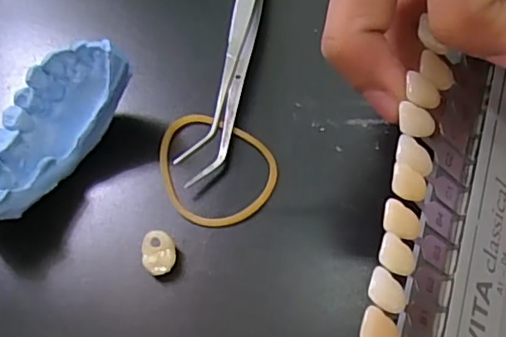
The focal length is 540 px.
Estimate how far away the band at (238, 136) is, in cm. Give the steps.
Edge pixels: (160, 170), (279, 170)
True size ≈ 4.1 cm
Apparent size = 279 - 160 = 119 px
Depth = focal length · true size / apparent size = 540 · 4.1 / 119 = 18.6 cm
